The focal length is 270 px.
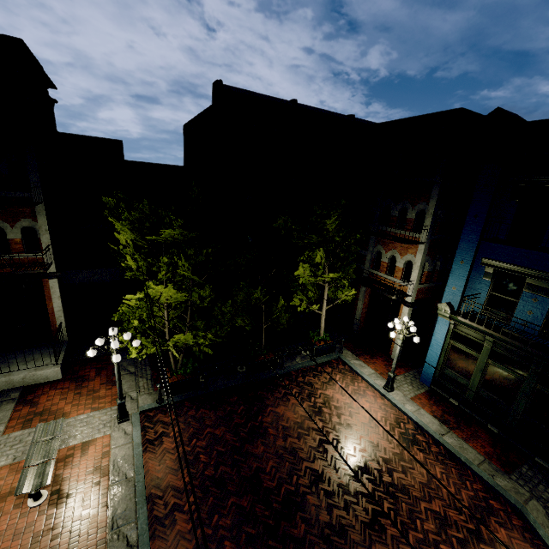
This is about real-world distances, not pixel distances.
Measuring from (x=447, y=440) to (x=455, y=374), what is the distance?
3099 mm

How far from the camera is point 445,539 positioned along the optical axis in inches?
288

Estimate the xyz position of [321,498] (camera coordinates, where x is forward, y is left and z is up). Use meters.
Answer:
(8.02, -1.37, -6.55)

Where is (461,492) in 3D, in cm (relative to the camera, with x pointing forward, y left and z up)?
(851, -578, -677)

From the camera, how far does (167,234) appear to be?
8672mm

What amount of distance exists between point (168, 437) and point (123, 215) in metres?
7.68

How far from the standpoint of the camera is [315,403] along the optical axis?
1154 centimetres

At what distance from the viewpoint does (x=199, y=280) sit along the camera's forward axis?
9828mm

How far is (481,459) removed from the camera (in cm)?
951

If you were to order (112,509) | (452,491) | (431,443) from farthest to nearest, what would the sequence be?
(431,443)
(452,491)
(112,509)

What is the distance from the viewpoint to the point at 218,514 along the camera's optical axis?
745 cm

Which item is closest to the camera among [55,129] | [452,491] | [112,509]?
[112,509]

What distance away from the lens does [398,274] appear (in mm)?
14398

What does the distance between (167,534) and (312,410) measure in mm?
6094

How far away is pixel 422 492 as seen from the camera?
8414mm

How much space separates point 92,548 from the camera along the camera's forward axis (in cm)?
648

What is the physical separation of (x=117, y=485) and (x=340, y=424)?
299 inches

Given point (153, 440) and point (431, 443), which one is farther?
point (431, 443)

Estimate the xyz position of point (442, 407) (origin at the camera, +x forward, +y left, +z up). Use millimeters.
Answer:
(11773, -7193, -5684)

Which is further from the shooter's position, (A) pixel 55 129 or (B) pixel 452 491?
(A) pixel 55 129

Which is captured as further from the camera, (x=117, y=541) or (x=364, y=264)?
(x=364, y=264)

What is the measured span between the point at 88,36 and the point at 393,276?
4390 inches

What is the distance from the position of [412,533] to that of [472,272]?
9124mm
